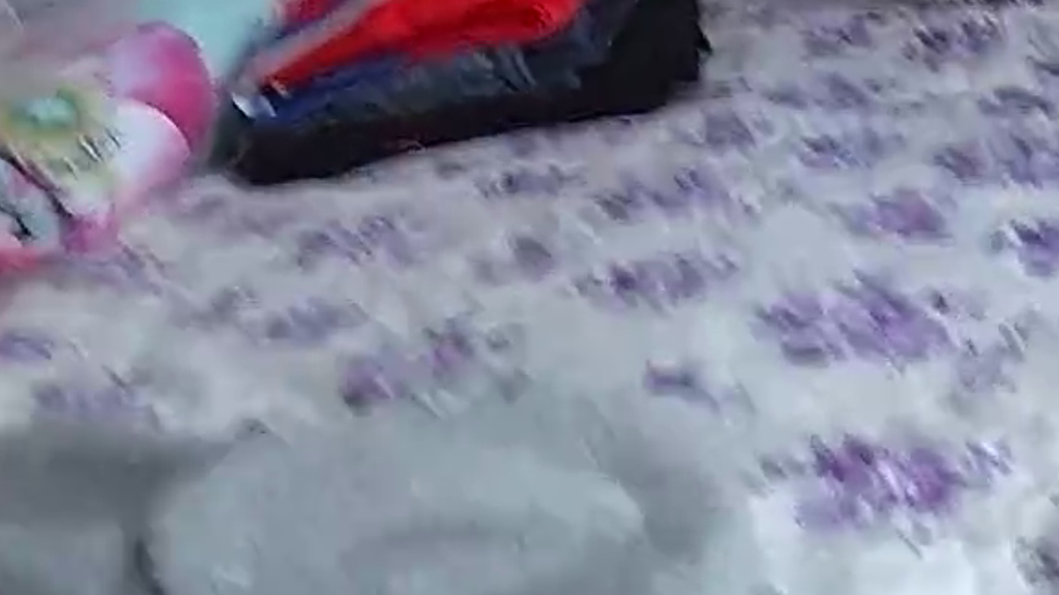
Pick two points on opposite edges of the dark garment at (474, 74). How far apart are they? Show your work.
Physical size ≈ 32.0 cm
Edges: (221, 131), (699, 24)
Size in the image = √((699 − 221)² + (131 − 24)²) = 490 px
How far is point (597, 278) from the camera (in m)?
0.45
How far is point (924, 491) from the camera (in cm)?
27.9
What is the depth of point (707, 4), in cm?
73.8
